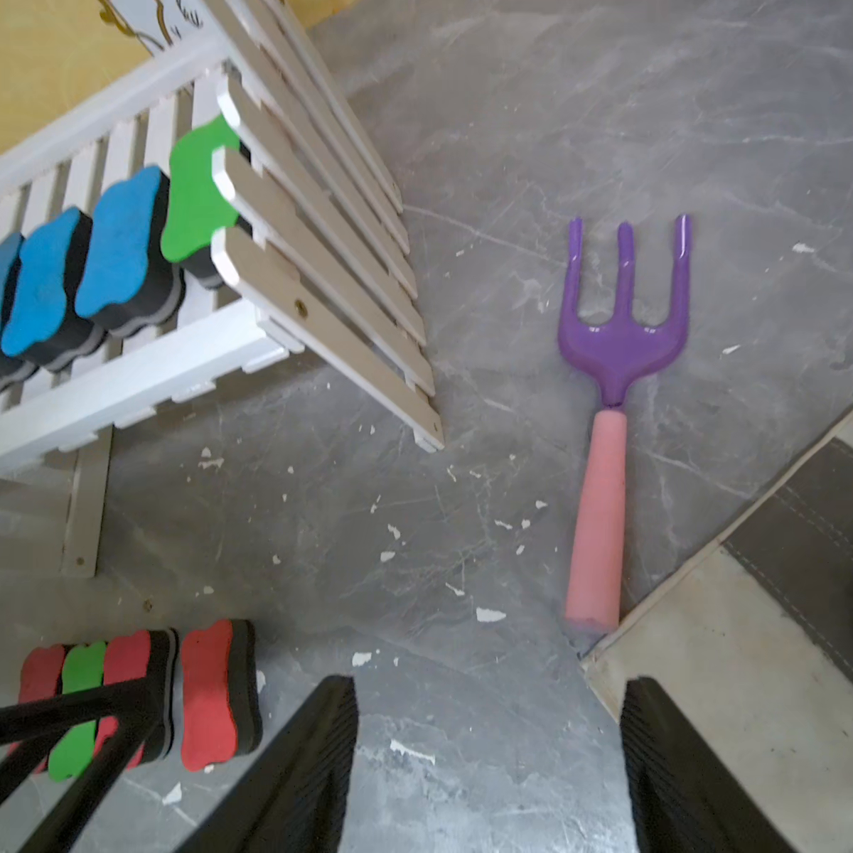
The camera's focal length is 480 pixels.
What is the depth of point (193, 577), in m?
0.324
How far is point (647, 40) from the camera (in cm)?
35.3
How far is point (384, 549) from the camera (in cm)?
28.7
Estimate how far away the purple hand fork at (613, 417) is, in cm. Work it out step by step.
True size ≈ 21.3 cm
Opposite edges: (591, 629), (633, 239)
Size in the image = √((633 - 591)² + (629 - 239)²) = 392 px
Distance = focal length × true size / size in the image = 480 × 21.3 / 392 = 26.1 cm
